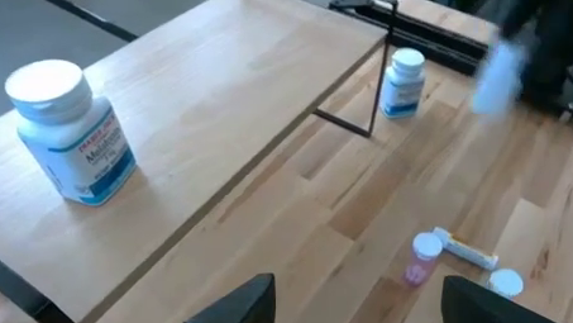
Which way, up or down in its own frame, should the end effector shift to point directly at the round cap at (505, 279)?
To aim directly at the round cap at (505, 279), the end effector must shift, in its own frame, down.
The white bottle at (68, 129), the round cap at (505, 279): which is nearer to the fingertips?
It's the white bottle.
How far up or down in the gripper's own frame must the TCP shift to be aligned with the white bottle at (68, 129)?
You'd move 2.6 cm up.
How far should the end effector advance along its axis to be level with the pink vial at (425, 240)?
26.0 cm more.
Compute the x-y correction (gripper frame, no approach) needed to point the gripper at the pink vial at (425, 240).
It's 7.9 cm to the right and 9.0 cm down in the gripper's frame.
